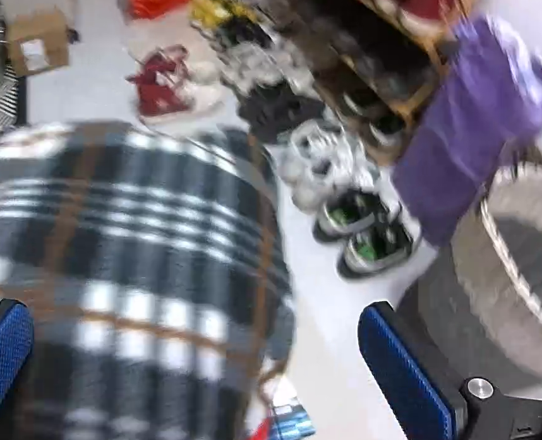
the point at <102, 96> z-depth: 1.171 m.
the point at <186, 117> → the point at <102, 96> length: 0.316 m.
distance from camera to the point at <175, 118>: 1.149 m.
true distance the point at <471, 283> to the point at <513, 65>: 0.432 m.
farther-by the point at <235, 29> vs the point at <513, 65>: 0.699 m.
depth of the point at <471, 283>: 0.585 m.
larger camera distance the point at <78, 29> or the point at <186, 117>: The point at <78, 29>.
